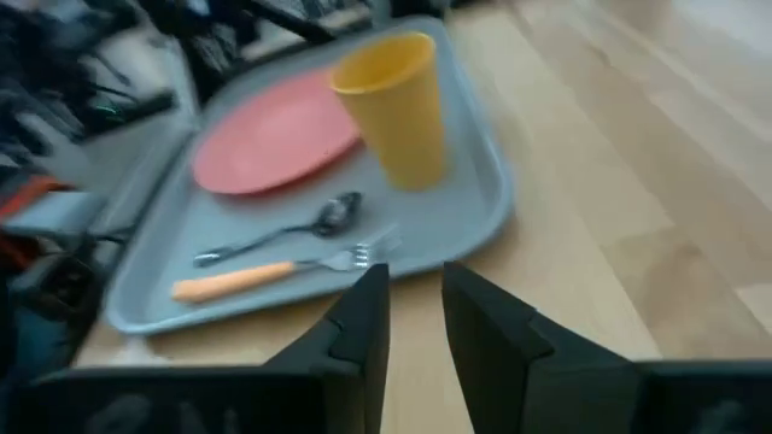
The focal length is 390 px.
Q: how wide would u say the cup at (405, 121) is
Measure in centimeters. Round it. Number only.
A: 7
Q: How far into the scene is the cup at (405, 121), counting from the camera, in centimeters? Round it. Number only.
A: 28
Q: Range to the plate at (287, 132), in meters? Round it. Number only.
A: 0.49
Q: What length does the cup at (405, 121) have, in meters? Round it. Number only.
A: 0.12
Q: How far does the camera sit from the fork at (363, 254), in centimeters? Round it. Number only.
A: 30
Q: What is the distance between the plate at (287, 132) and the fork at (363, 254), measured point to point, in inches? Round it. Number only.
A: 10
